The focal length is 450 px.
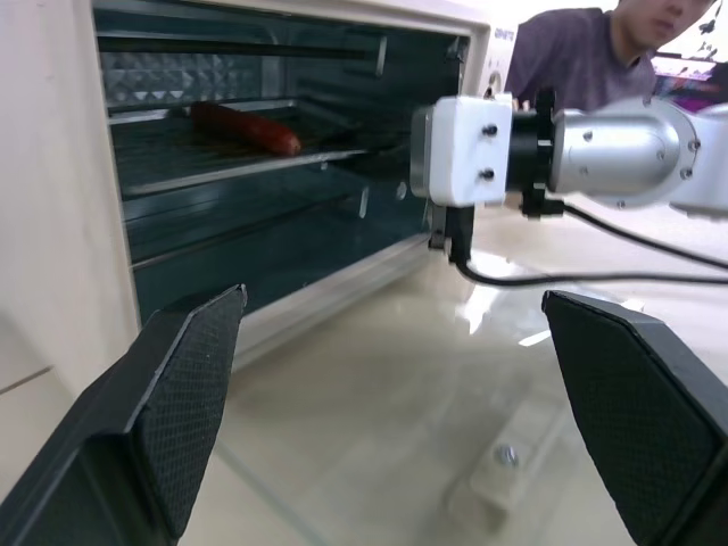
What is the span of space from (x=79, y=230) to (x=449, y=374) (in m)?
0.202

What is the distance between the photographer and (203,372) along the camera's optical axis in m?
0.076

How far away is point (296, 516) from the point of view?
0.595 ft

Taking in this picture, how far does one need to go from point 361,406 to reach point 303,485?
0.181 feet

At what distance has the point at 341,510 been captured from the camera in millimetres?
187

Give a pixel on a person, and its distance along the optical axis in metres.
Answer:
(580, 57), 0.909 metres

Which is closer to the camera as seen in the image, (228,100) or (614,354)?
(614,354)

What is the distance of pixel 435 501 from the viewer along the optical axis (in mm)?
195

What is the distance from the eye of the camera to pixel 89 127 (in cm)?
13.4

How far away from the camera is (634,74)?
37.04 inches

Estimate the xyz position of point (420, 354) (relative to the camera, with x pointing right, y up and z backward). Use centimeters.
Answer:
(3.5, -5.0, -28.1)

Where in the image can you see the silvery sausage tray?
(229,166)

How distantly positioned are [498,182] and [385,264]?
9.1 centimetres

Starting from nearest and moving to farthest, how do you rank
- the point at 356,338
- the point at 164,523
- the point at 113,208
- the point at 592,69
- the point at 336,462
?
the point at 164,523, the point at 113,208, the point at 336,462, the point at 356,338, the point at 592,69

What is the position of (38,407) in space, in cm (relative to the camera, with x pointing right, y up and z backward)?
(-15.6, -6.4, -21.2)

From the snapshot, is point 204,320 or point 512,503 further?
point 512,503

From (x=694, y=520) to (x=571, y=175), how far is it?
21.6 centimetres

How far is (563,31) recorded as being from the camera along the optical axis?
90.2 centimetres

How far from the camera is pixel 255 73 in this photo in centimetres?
39.2
